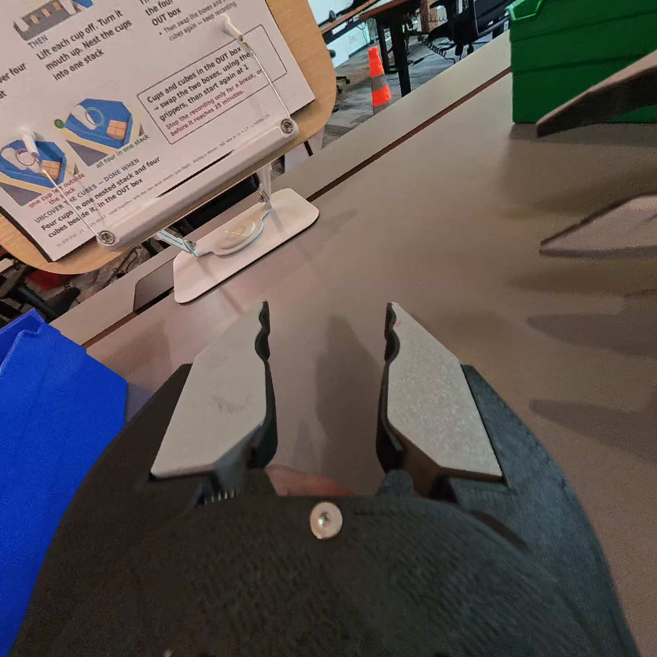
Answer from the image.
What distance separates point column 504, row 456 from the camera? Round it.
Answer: Point column 504, row 456 sits about 0.06 m away.
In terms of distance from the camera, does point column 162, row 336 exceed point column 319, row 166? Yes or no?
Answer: No
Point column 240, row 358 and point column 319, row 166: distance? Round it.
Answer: 0.49 m or so.
